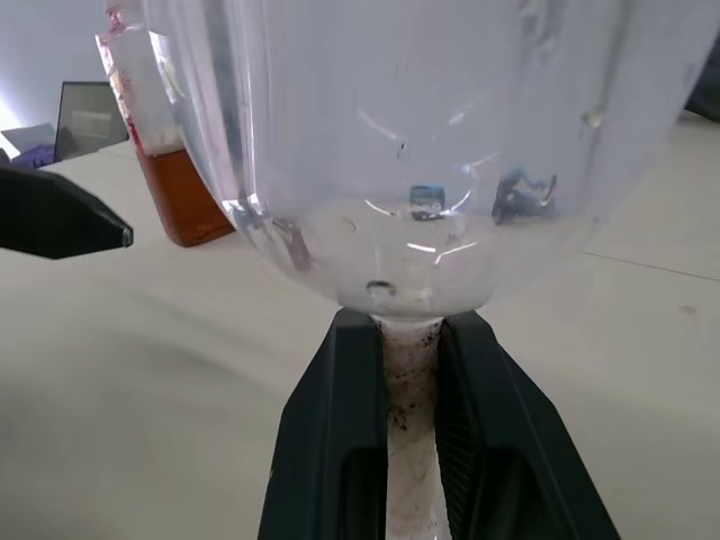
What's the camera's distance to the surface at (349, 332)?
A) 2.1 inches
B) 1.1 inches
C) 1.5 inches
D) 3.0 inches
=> D
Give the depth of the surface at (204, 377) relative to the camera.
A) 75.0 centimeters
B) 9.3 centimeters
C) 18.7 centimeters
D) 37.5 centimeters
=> C
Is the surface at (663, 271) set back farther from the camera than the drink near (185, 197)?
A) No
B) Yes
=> A
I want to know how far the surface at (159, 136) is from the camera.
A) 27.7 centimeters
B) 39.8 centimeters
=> A
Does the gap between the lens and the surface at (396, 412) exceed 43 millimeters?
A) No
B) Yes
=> B
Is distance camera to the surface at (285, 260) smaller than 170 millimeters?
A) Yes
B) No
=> A
